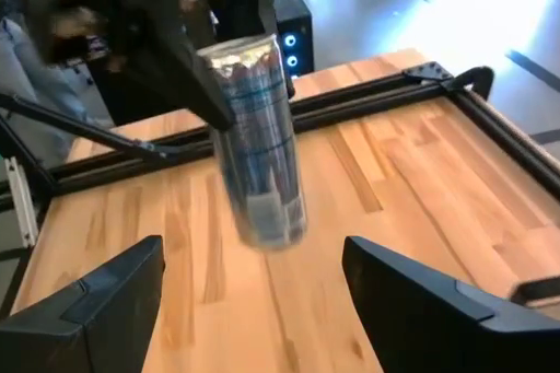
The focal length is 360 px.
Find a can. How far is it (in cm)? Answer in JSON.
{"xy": [254, 147], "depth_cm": 20.4}
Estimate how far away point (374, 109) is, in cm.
61.4
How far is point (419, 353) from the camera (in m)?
0.074
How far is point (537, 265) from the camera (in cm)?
37.5
